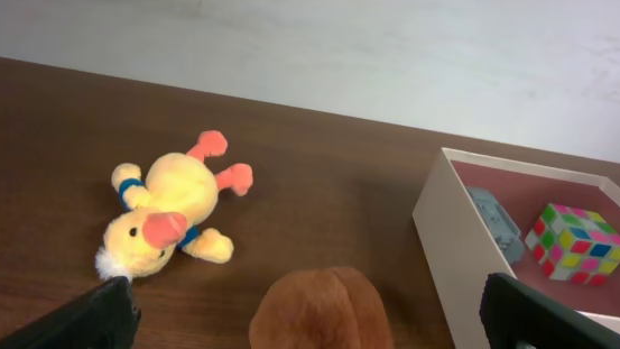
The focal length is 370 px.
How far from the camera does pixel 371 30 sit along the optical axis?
1.826ft

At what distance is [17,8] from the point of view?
0.532 m

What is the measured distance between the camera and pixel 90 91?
52.3cm

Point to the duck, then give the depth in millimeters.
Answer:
[167, 220], 262 millimeters

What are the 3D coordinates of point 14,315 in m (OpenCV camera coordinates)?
(-0.195, 0.093, 0.242)

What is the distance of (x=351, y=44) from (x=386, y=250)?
13.68 inches

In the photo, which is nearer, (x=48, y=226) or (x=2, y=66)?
(x=48, y=226)

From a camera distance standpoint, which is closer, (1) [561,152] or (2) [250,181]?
(2) [250,181]

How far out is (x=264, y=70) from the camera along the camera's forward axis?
588 millimetres

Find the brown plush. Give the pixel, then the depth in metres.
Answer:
(317, 321), 0.191 metres

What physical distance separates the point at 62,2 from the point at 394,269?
592 mm

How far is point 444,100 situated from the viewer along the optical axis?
2.035 feet

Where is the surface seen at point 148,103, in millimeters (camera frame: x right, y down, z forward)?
(-233, -102, 525)

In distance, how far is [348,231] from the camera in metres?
0.377

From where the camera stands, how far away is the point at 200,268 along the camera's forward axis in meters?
0.302

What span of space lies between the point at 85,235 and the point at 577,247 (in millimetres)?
447

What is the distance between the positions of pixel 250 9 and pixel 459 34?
0.325 metres

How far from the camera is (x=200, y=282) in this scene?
0.291m

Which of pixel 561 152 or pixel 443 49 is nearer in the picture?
pixel 443 49
